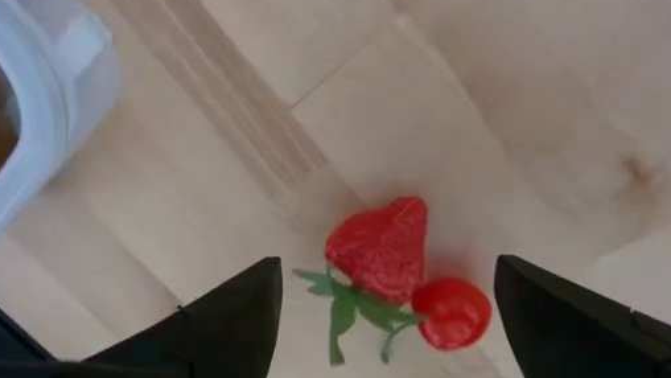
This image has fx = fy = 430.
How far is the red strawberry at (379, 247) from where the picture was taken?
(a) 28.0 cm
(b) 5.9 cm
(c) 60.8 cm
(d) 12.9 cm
d
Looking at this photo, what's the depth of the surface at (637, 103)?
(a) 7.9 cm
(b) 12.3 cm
b
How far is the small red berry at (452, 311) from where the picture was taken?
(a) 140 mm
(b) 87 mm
a
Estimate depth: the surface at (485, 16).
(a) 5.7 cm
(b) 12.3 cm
b
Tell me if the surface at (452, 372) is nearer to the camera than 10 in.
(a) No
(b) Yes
b
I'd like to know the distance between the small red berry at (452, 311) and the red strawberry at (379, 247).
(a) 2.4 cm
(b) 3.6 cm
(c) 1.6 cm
b
